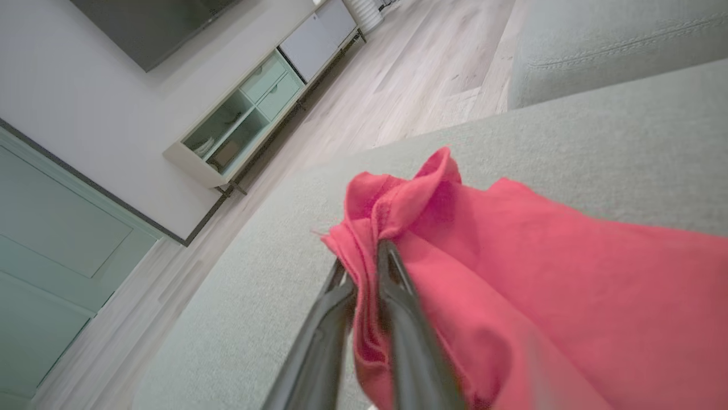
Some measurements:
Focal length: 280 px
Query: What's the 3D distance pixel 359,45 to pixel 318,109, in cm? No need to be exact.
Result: approximately 108 cm
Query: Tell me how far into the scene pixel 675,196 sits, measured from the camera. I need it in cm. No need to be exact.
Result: approximately 13 cm
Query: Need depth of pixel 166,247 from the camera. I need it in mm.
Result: approximately 2241 mm
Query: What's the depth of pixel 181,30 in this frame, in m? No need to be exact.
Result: approximately 1.74 m
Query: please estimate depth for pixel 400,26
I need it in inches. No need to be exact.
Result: approximately 90 in
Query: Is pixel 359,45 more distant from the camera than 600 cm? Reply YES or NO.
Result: NO
